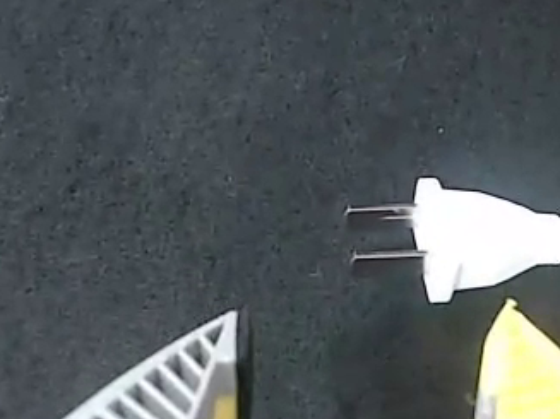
1. Could you estimate how far the point at 148,52 is from the camera? Give it in cm. Roughly is fine. Just the number.
18
2. ok so the point at 173,31 and the point at 434,380, which one is further away from the camera in this shot
point at 173,31
3. Guess how far the point at 333,159 is from the lens. Give it in cm. Roughly is fine. Just the number.
17
4. Estimate how far from the lens the point at 530,173 is. Give it in cm. Roughly is fine. Just the number.
16
